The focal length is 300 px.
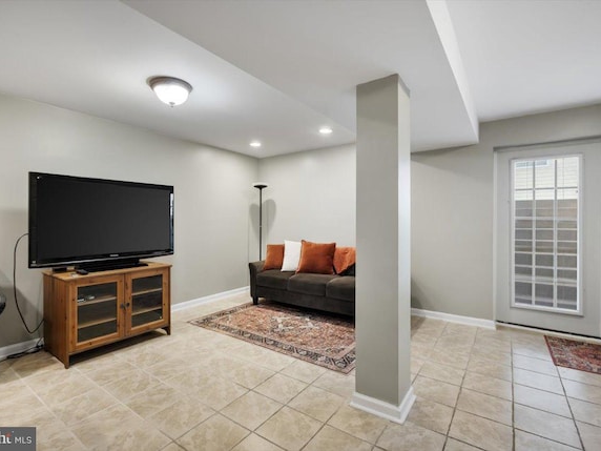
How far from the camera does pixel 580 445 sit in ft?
5.65

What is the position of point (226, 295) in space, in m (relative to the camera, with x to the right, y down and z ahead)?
(-1.22, 1.15, 4.97)

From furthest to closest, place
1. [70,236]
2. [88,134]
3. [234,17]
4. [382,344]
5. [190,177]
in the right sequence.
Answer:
[190,177]
[88,134]
[70,236]
[382,344]
[234,17]

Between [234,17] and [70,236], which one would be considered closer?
[234,17]

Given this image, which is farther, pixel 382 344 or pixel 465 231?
pixel 465 231

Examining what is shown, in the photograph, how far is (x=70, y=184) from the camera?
2.80 m

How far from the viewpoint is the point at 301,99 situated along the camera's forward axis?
2316 millimetres

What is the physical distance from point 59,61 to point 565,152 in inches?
190

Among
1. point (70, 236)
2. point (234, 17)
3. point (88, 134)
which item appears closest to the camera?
point (234, 17)

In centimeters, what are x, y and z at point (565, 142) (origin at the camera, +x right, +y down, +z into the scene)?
(289, -90, 331)

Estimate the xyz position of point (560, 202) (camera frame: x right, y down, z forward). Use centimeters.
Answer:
(287, -26, 336)

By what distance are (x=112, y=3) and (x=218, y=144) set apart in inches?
119

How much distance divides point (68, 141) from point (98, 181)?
722mm

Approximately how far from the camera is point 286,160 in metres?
5.30

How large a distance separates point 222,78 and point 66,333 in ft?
8.37

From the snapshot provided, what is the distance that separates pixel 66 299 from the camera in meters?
2.60

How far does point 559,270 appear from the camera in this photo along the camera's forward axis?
3.38m

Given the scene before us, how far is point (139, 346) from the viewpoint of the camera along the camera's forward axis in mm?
3064

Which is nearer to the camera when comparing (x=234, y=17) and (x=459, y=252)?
(x=234, y=17)

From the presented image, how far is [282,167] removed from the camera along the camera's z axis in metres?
5.34

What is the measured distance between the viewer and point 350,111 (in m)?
2.53

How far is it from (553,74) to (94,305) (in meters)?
4.51

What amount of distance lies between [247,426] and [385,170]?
5.97 ft
